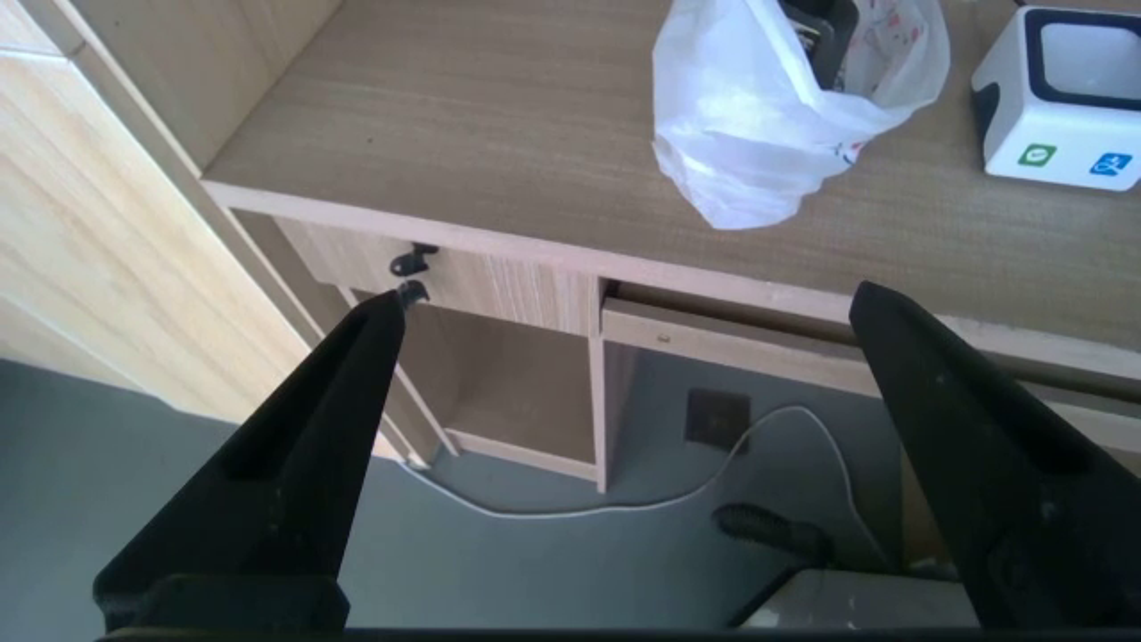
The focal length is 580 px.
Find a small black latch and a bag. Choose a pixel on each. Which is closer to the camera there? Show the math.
Small black latch: pixel (410, 264), depth ≈ 45.9 cm
Bag: pixel (758, 134), depth ≈ 33.1 cm
Depths: 33.1 < 45.9
Closer to the camera: bag
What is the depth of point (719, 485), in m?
1.008
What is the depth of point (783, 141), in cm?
33.3
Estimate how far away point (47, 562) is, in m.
1.059
